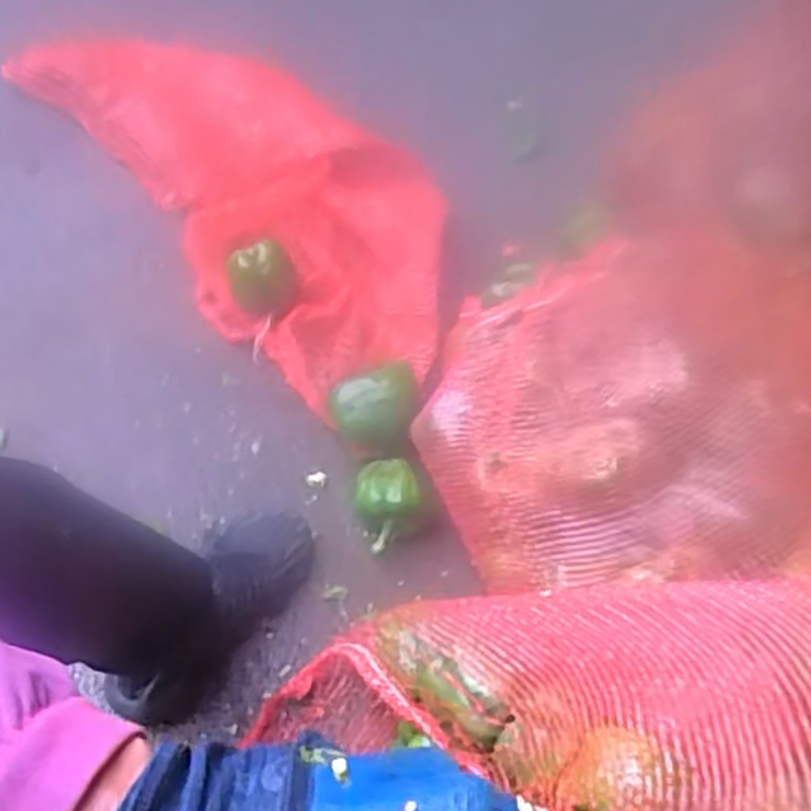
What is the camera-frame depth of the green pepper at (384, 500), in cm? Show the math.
Edge pixels: (379, 458), (379, 553)
Actual span parallel to the image plane ≈ 9.4 cm
Apparent span = 553 - 458 = 95 px
Focal length ≈ 900 px
Distance = focal length * actual span / apparent span = 900 * 9.4 / 95 = 89.1 cm
